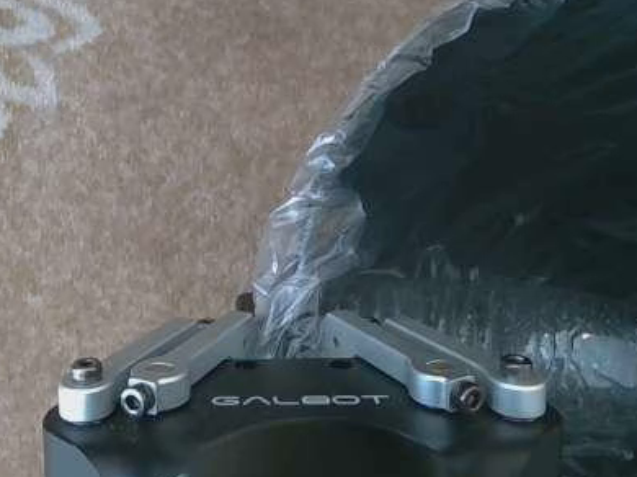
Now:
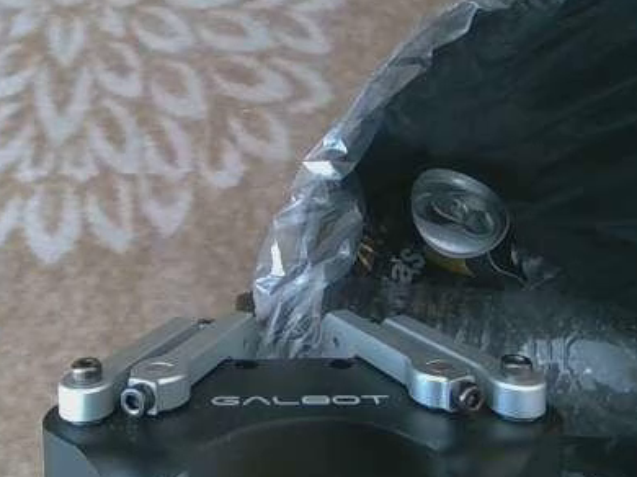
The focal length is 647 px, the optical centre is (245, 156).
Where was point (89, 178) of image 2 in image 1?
out of view
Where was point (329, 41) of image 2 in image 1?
out of view
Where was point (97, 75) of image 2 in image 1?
out of view
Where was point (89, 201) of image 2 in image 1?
out of view
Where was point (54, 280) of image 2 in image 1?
out of view
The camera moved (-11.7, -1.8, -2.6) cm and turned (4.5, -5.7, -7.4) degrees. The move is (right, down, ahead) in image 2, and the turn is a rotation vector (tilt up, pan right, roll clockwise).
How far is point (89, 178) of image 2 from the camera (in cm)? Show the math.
Match in image 1: out of view, so can't triangulate
Estimated depth ≈ 48.1 cm
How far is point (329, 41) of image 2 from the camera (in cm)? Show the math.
Match in image 1: out of view, so can't triangulate
Estimated depth ≈ 52.9 cm
